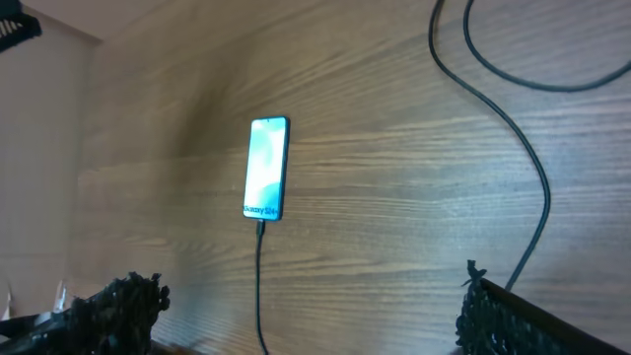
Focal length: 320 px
Question: Say how far the tool tip is from the phone at pixel (263, 197).
Answer: 15.8 inches

